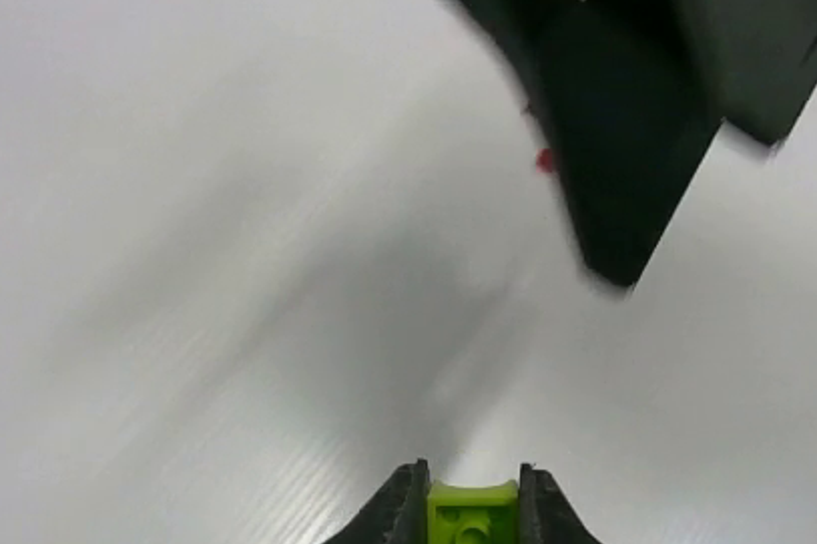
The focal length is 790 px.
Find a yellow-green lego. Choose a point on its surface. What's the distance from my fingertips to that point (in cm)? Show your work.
Where the fingertips would meet: at (475, 488), depth ≈ 14.9 cm
Yellow-green lego: at (470, 518), depth ≈ 13.1 cm
Ahead = object depth − fingertip depth = 13.1 − 14.9 = -1.8 cm
Right of the fingertips ≈ 0.0 cm
Down from the fingertips ≈ 0.3 cm
Total distance = √(ahead² + right² + down²) = √((-1.8)² + 0.0² + 0.3²) = 1.8 cm
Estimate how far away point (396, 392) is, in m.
0.38
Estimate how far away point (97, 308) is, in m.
0.35
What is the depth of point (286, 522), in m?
0.34
